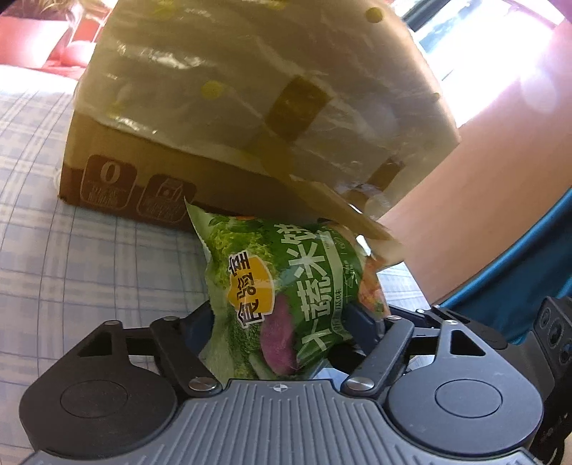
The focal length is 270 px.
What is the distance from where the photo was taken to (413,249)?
579 mm

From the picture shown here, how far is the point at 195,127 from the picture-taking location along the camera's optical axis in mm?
134

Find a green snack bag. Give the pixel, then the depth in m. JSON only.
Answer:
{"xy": [286, 286], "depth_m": 0.129}

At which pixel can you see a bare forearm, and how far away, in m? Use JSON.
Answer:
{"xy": [482, 214], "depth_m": 0.459}

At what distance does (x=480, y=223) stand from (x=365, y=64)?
0.516m

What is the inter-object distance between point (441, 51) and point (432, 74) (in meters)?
1.834

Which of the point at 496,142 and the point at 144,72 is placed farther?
the point at 496,142

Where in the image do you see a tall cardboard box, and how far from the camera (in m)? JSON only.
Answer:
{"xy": [250, 89], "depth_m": 0.125}

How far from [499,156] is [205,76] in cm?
63.4

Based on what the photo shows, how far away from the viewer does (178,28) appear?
0.287 feet

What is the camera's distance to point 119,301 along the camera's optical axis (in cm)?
14.1

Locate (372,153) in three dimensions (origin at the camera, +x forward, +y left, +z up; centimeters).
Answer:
(18.9, -7.1, 6.7)

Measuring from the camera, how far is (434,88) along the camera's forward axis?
5.78 inches

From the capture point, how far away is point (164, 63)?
99 millimetres

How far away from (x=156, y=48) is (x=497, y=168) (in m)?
0.649

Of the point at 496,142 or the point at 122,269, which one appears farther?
the point at 496,142

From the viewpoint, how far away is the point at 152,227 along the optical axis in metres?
0.192

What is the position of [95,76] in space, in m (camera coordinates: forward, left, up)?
(0.090, 0.092, 0.082)

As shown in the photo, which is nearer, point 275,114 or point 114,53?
point 114,53

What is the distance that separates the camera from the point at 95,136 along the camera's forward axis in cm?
11.6
